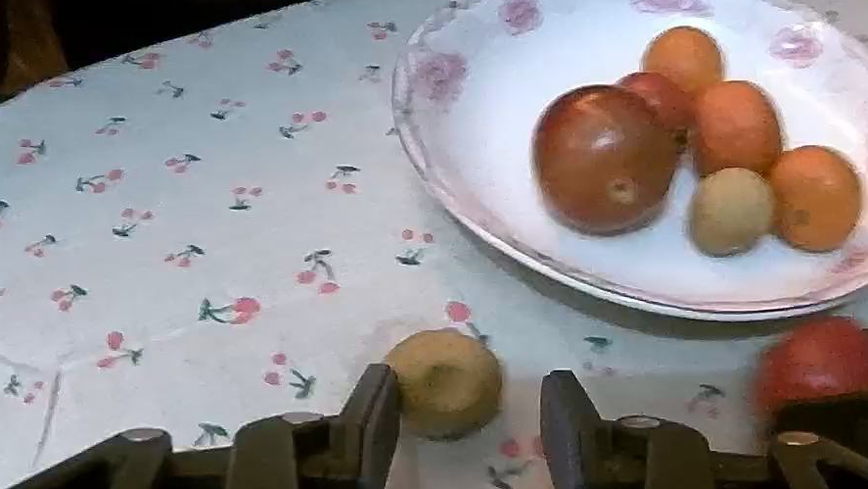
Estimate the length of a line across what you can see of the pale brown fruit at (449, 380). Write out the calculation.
Real size ≈ 2.6 cm
Endpoints: (434, 330), (465, 435)
Size in the image = √((465 - 434)² + (435 - 330)²) = 109 px
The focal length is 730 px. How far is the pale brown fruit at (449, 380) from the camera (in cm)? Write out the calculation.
Depth = focal length · real size / size in the image = 730 · 2.6 / 109 = 17.4 cm
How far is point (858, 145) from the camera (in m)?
0.236
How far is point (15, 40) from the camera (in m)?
0.291
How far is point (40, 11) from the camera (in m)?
0.295
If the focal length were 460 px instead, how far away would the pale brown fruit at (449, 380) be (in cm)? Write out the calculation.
Depth = focal length · real size / size in the image = 460 · 2.6 / 109 = 11.0 cm
